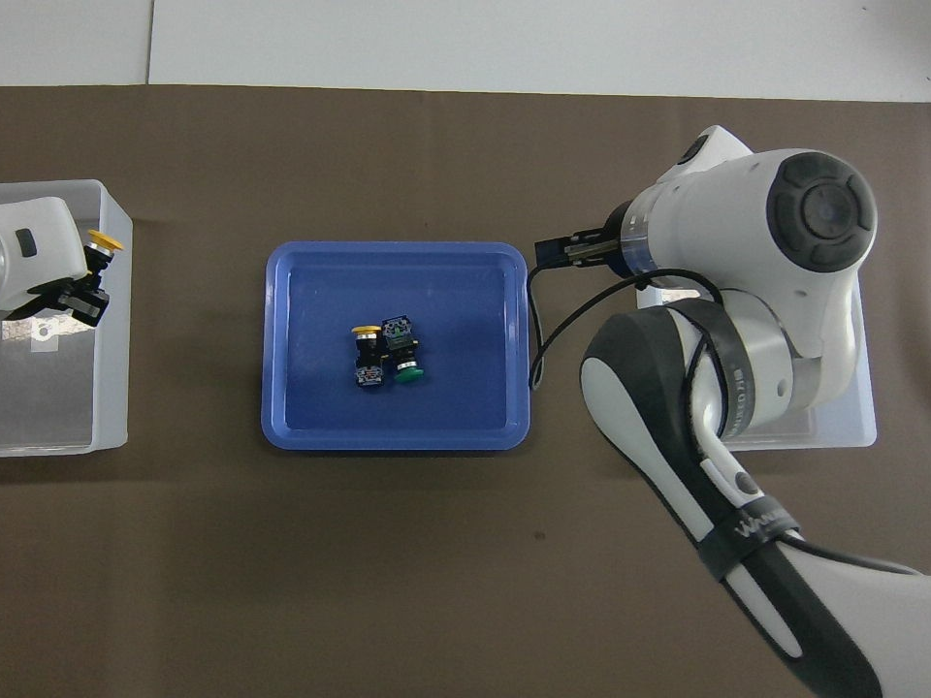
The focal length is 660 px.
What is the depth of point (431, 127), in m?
0.926
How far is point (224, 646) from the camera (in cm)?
82.6
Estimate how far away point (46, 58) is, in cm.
93.8
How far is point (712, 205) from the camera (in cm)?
41.7
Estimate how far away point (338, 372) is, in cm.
87.5
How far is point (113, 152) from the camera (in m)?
0.918
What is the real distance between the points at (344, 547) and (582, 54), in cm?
75.2
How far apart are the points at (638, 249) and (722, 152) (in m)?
0.108
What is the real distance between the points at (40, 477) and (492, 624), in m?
0.605
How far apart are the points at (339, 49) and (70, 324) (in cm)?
52.5
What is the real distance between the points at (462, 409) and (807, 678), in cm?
54.2
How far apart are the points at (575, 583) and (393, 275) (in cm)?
46.3
